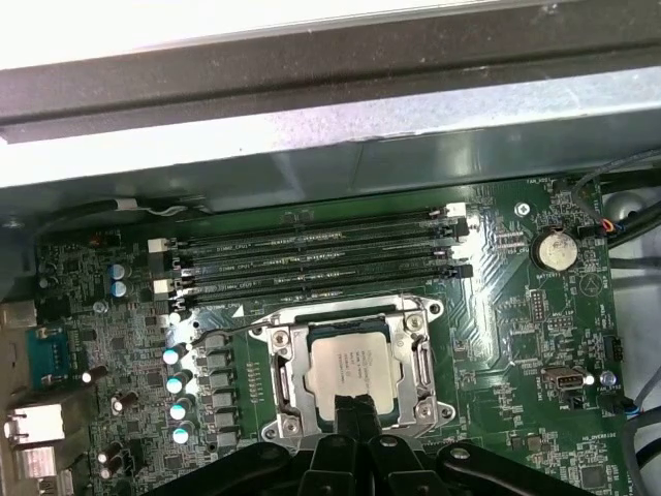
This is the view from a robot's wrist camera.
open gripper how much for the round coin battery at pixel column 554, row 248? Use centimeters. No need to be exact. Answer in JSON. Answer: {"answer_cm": 2}
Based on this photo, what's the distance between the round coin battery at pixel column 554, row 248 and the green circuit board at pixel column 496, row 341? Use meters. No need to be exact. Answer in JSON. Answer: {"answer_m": 0.06}
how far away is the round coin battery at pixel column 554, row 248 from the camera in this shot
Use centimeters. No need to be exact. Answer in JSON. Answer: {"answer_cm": 21}
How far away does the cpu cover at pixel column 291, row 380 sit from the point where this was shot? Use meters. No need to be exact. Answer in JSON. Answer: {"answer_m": 0.21}
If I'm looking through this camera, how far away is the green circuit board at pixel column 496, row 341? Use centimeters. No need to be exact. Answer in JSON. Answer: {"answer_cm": 22}
